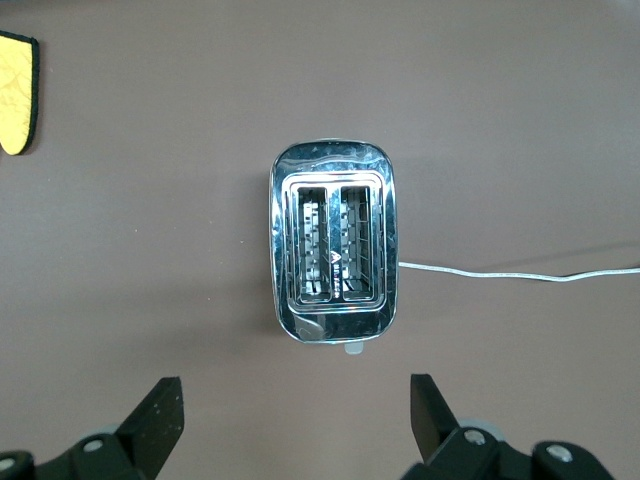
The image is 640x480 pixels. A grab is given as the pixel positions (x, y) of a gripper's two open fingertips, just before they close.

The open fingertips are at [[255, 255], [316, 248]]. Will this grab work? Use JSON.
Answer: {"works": true}

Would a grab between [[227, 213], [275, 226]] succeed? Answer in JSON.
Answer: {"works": false, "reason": "finger_hits_object"}

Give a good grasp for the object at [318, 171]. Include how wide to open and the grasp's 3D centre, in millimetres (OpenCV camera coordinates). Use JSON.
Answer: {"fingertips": [[261, 237], [309, 245]], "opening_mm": 62, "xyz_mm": [-47, -1, 493]}

